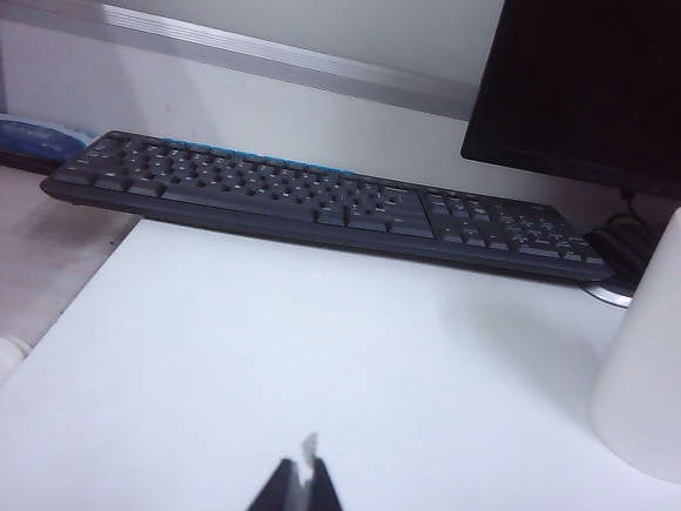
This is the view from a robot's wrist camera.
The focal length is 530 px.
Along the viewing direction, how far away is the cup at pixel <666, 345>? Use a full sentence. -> Relative to the camera, the cup at pixel <666, 345> sits at a depth of 243 millimeters.
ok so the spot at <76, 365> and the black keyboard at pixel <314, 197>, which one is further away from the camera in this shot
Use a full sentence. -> Seen from the camera, of the spot at <76, 365> and the black keyboard at pixel <314, 197> the further one is the black keyboard at pixel <314, 197>.
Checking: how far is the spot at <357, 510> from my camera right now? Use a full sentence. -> The distance between the lens and the spot at <357, 510> is 217 millimeters.
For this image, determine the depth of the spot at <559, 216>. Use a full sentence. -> The z-distance from the camera to the spot at <559, 216> is 507 millimeters.
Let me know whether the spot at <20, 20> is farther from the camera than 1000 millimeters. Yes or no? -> no
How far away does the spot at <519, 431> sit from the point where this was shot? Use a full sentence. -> Along the camera's viewing axis, the spot at <519, 431> is 275 millimeters out.
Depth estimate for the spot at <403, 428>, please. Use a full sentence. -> The camera sees the spot at <403, 428> at a depth of 261 millimeters.
